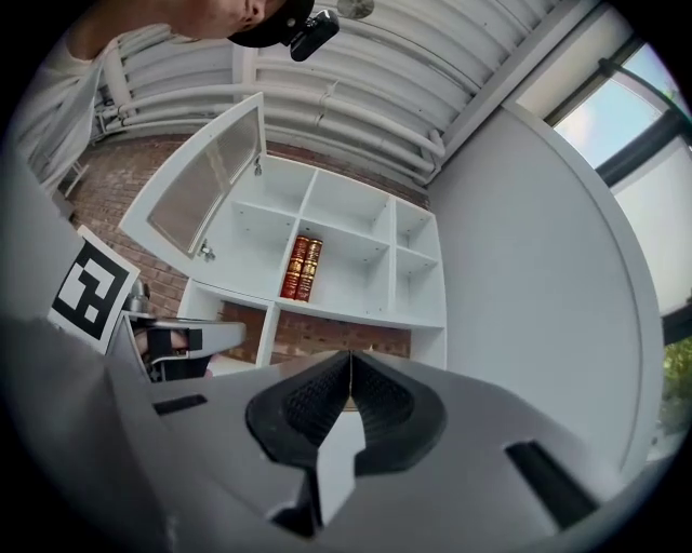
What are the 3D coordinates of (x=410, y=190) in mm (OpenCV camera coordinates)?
(585, -774, 1410)

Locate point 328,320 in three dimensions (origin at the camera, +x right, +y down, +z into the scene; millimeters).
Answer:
(-104, 244, 800)

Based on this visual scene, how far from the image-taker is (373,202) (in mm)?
850

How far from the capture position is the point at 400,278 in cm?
90.7

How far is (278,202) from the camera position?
83.3cm

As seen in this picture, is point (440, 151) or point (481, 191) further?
point (440, 151)

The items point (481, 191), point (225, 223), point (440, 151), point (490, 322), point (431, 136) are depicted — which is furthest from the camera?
point (431, 136)

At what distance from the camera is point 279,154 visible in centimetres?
108.5

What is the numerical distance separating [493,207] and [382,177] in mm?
940

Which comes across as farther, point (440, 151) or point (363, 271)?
point (440, 151)

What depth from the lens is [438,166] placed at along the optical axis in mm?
1121

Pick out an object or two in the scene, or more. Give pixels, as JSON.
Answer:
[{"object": "cabinet door", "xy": [205, 178]}]

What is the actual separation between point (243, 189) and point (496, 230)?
131.8cm

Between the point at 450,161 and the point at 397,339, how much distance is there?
1570 millimetres

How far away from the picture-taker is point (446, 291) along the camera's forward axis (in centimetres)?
103.9

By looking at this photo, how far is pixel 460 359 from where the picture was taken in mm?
787

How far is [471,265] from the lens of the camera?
2.874 ft

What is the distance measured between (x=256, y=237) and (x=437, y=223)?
134.0 centimetres
